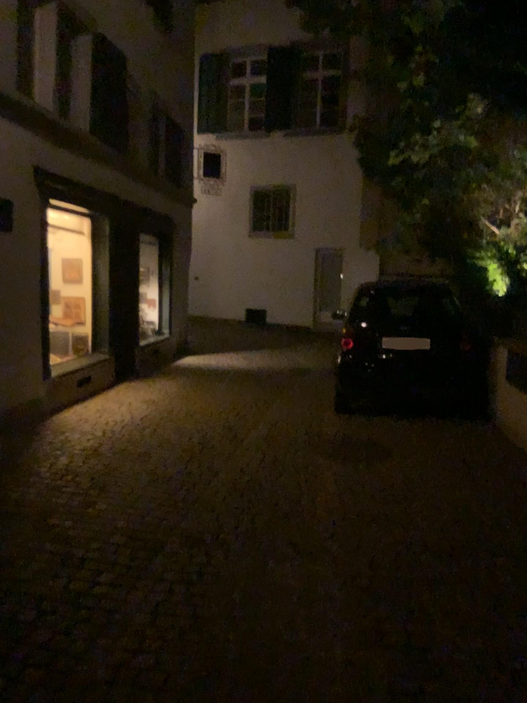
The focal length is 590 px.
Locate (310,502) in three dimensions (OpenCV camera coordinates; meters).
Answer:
(0.33, 1.09, 4.07)

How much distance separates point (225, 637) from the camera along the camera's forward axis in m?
2.50

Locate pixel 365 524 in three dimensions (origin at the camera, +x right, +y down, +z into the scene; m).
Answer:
(0.64, 1.13, 3.71)

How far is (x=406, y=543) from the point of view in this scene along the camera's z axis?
345 cm

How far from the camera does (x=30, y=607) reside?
2686mm

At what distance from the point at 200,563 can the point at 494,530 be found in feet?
5.96

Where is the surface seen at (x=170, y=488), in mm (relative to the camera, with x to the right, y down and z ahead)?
(-663, 1043, 4270)

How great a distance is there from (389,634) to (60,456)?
3080mm

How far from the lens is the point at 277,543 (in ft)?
11.2

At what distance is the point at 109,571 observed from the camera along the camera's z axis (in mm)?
3051

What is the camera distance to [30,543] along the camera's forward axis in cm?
328

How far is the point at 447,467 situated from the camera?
4695 mm

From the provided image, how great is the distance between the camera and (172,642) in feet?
8.09

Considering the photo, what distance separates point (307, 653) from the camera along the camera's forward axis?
2406 mm
